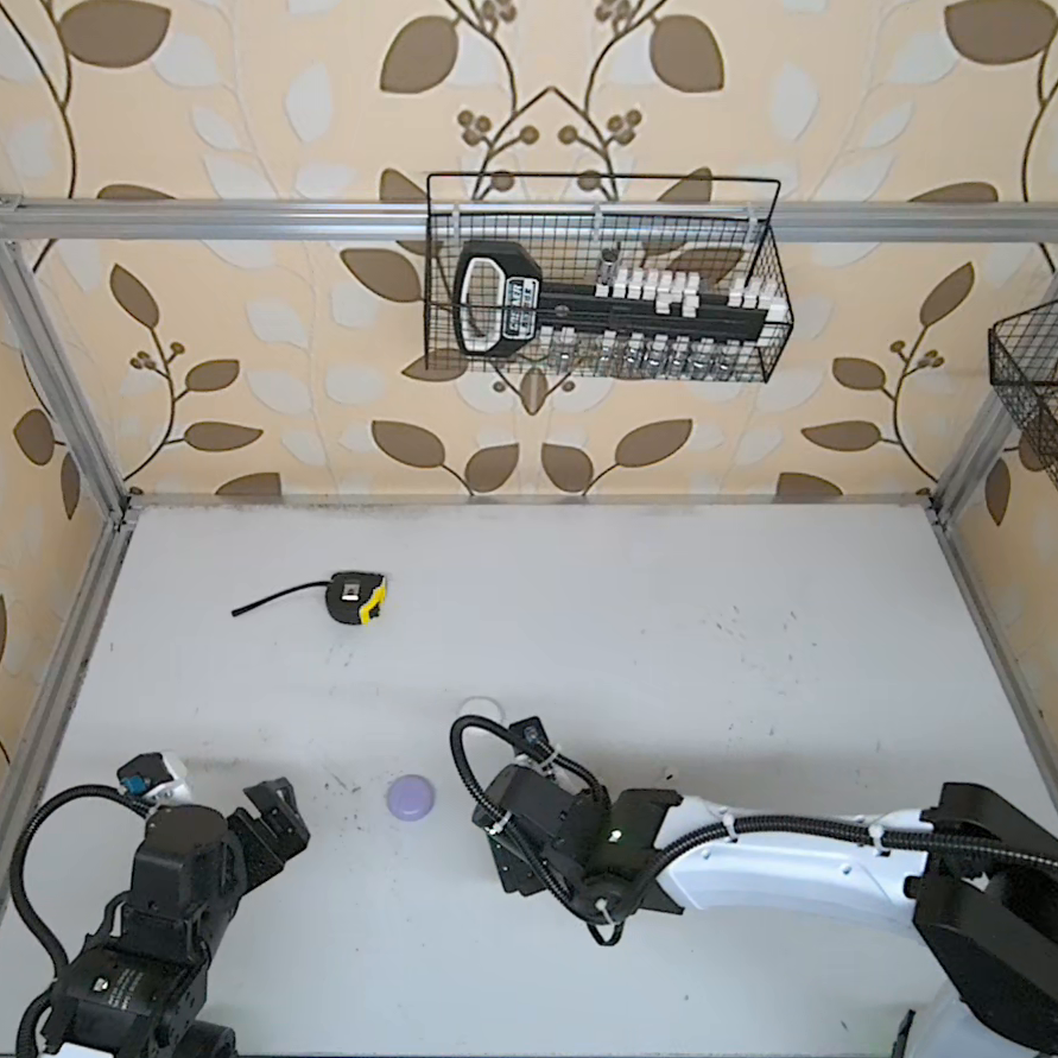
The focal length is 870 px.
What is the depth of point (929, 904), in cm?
45.3
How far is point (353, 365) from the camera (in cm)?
108.9
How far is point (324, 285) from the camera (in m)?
1.009
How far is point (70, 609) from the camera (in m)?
1.171
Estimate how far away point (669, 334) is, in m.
0.868
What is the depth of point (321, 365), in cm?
109.1
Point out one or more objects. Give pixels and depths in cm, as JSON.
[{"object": "black yellow tape measure", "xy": [349, 597], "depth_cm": 108.0}]
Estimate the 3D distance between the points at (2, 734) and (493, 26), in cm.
90.4
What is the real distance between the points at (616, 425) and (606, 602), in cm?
24.1
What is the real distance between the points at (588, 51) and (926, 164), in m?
0.374
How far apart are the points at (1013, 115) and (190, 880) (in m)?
1.018
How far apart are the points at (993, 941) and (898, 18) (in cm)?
79.6
